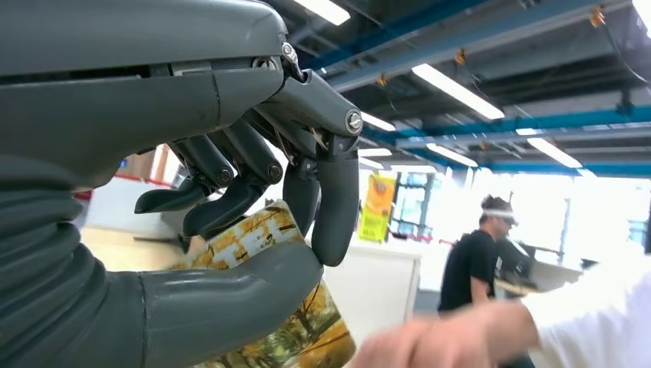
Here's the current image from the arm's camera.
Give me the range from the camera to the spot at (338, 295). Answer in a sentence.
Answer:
The spot at (338, 295) lies at roughly 48.6 centimeters from the camera.
